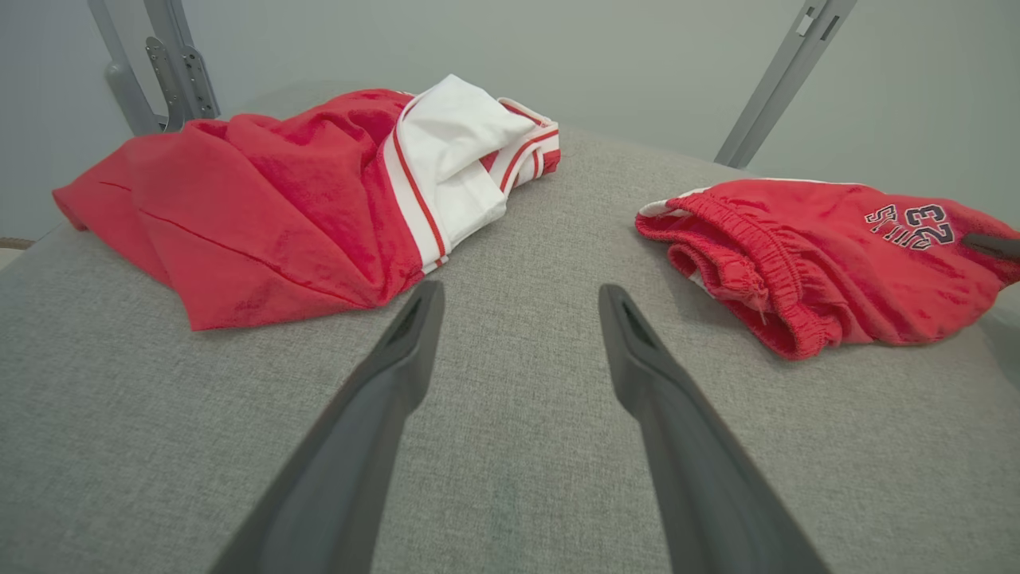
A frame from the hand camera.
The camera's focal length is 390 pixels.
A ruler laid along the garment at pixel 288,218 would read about 25.7 cm.
